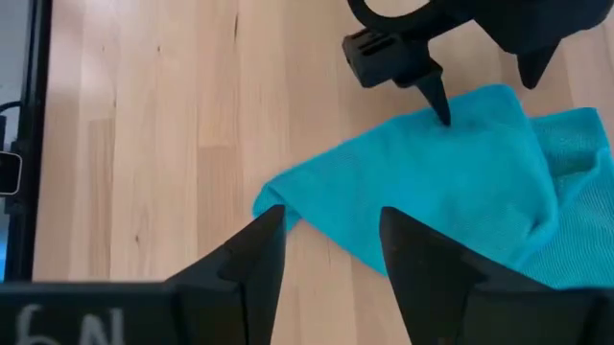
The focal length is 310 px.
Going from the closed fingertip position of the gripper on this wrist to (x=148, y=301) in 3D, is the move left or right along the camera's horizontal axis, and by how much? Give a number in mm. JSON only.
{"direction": "left", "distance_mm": 29}

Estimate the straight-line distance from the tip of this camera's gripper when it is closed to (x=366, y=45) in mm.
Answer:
138

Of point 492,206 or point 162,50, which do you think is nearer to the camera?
point 492,206

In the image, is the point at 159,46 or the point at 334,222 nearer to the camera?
the point at 334,222

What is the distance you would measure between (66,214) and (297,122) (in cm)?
25.7

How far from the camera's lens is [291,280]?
0.27 meters

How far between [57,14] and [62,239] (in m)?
0.26

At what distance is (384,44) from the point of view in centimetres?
19.6

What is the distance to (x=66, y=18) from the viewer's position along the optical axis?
14.00 inches

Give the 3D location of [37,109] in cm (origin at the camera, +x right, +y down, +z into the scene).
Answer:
(-29.8, -7.0, 34.2)

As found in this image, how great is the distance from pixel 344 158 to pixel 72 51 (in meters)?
0.33

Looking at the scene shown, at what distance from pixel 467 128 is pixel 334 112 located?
4.48 inches

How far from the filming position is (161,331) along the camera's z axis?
3.7cm

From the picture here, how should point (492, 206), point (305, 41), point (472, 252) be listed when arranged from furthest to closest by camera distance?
1. point (305, 41)
2. point (492, 206)
3. point (472, 252)

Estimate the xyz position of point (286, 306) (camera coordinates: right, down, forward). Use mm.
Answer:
(-17, 115, 268)

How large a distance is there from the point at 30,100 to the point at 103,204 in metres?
0.15

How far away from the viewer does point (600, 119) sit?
0.799ft

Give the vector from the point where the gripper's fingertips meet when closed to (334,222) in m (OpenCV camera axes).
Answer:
(0.013, 0.024, 0.159)

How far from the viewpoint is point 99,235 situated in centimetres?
30.8

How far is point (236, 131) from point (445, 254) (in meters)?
0.25

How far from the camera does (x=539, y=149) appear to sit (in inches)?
9.74

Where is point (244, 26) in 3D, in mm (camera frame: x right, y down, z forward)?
(-63, -148, 313)

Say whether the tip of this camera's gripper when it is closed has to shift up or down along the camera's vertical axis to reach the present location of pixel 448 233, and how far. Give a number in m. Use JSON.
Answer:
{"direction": "down", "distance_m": 0.030}

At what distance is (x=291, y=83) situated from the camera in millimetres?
295

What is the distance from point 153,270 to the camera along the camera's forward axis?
0.960 feet

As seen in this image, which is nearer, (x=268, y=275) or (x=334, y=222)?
(x=268, y=275)

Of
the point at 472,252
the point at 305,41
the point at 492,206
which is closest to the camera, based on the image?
the point at 472,252
